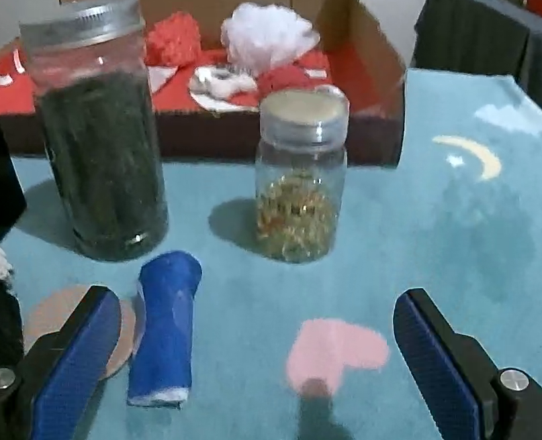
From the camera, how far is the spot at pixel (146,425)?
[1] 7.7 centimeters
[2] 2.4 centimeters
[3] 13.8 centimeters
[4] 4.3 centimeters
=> [3] 13.8 centimeters
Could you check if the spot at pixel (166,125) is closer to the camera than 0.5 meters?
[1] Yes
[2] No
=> [1] Yes
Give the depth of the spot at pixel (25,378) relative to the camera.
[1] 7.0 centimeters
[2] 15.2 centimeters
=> [1] 7.0 centimeters
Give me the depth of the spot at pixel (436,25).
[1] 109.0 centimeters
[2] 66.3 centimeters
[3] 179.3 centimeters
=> [1] 109.0 centimeters
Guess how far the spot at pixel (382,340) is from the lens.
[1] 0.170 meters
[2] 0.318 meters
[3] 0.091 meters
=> [1] 0.170 meters
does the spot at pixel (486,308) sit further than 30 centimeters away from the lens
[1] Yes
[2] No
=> [2] No
